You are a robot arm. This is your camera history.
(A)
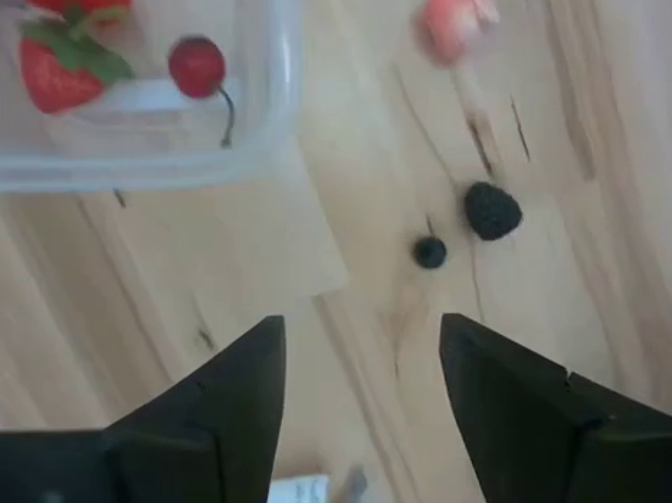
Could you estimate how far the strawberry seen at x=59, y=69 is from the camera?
16.6 centimeters

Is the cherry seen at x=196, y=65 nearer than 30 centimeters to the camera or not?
yes

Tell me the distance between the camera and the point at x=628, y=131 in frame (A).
23.2 centimeters

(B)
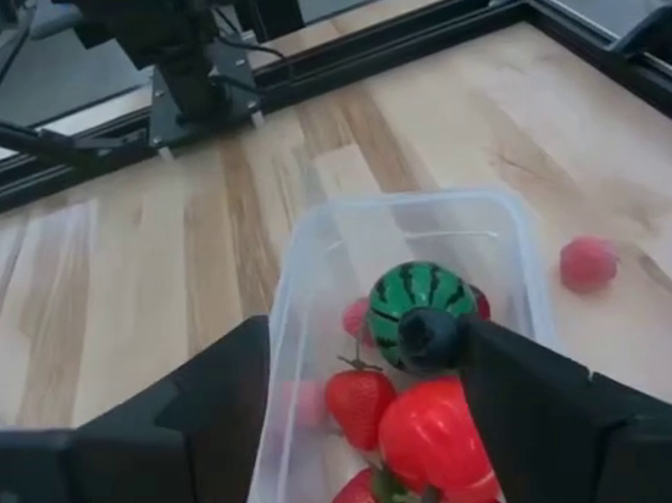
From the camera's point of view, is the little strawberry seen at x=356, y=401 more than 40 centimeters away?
no

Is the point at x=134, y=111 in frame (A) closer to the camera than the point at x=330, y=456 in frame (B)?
yes

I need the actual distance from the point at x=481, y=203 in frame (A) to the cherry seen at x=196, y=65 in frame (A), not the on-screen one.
13.7 centimeters

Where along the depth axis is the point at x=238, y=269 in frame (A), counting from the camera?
21.5 centimeters

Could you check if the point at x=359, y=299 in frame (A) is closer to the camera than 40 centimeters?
yes

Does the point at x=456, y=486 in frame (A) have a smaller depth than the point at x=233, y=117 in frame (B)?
yes

